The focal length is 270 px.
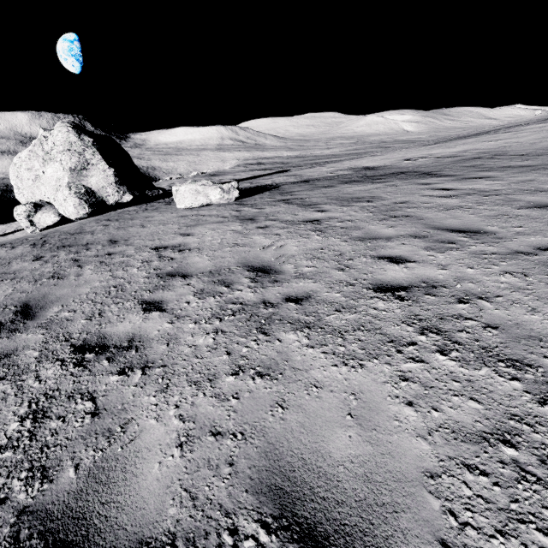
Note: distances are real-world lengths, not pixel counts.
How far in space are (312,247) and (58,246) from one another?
8.45 m

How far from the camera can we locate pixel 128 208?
1731 cm

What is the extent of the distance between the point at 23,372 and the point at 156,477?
2.51 meters

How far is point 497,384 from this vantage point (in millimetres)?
2330

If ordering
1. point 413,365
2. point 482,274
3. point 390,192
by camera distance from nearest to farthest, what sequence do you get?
1. point 413,365
2. point 482,274
3. point 390,192

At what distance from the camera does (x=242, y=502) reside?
5.90ft

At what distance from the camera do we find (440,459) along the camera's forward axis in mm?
1872

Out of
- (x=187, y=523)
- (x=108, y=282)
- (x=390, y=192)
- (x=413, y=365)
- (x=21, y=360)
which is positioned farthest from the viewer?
(x=390, y=192)

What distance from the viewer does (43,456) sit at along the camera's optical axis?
227cm

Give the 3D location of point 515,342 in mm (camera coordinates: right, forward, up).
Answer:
(2392, 2719, -675)

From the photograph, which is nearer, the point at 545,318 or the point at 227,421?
the point at 227,421

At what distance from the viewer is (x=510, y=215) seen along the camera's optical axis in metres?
5.90

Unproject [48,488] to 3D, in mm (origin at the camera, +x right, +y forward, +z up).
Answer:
(-1674, 2033, -1592)

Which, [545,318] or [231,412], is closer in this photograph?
[231,412]

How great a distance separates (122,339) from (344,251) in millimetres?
4032

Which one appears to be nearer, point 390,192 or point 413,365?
point 413,365

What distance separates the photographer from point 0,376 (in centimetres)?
328

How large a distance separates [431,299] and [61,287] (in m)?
6.74

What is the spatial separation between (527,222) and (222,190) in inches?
419

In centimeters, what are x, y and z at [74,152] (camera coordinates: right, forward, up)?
(-1185, 1623, 718)

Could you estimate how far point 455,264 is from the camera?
4.30m

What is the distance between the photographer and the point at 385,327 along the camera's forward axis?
10.4 feet

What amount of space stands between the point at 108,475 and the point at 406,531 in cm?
206
